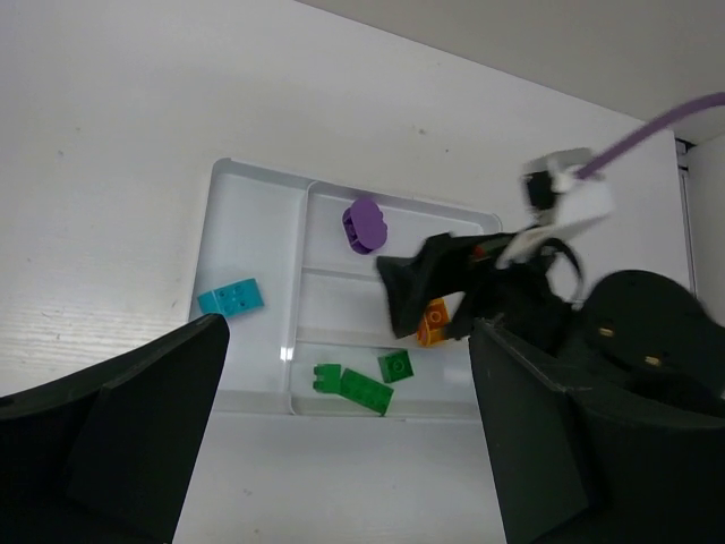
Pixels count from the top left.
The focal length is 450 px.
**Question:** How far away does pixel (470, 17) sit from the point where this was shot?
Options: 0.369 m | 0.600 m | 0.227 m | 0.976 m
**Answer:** 0.600 m

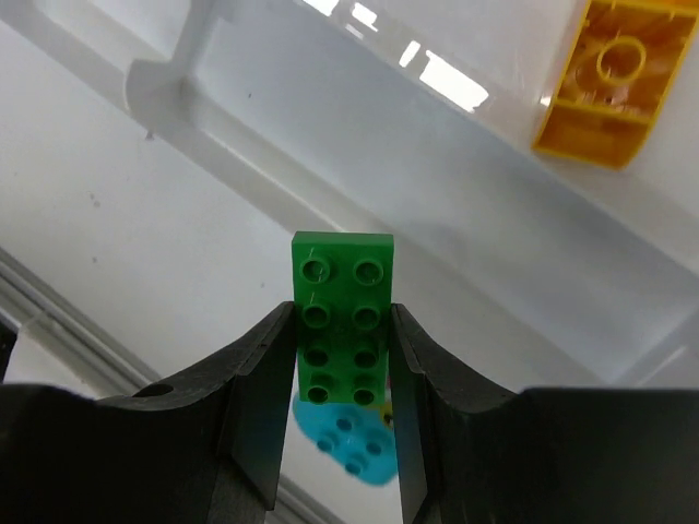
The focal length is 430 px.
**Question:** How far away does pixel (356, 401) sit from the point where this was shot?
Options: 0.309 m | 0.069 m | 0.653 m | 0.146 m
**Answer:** 0.146 m

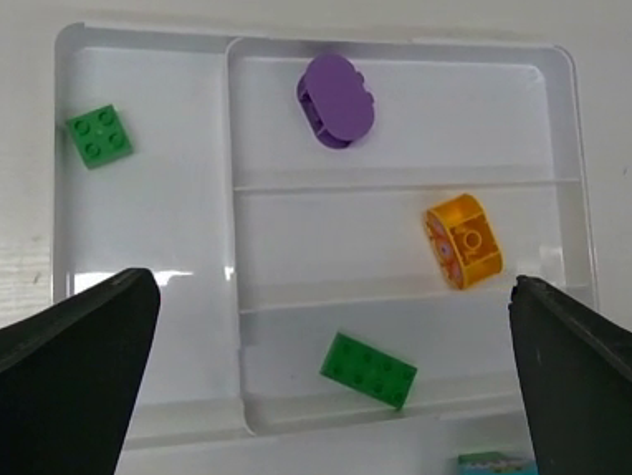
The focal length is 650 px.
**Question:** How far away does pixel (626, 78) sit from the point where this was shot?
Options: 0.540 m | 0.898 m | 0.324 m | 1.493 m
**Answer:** 0.540 m

